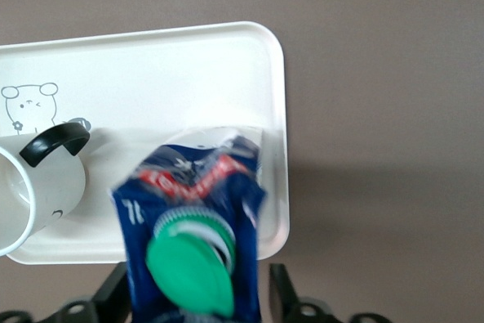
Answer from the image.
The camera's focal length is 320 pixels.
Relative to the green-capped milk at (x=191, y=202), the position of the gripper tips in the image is lower.
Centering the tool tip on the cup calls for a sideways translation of 0.20 metres left.
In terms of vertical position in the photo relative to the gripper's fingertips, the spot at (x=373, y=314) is further down.
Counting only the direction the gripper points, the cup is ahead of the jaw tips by 0.15 metres.
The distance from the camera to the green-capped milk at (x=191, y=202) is 0.11 metres.
